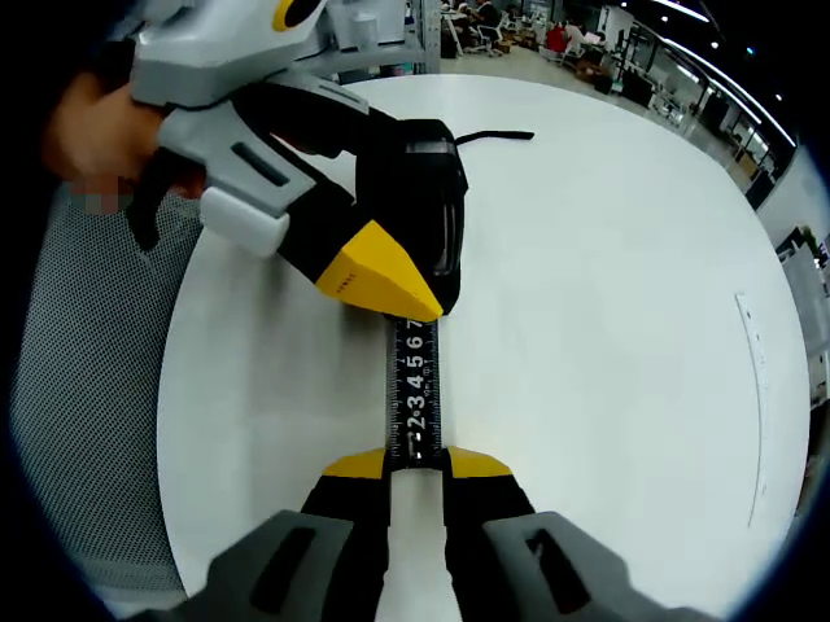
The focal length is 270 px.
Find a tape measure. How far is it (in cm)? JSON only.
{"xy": [413, 391], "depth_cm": 12.0}
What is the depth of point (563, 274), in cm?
15.9
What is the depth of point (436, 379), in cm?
12.3
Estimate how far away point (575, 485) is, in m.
0.109
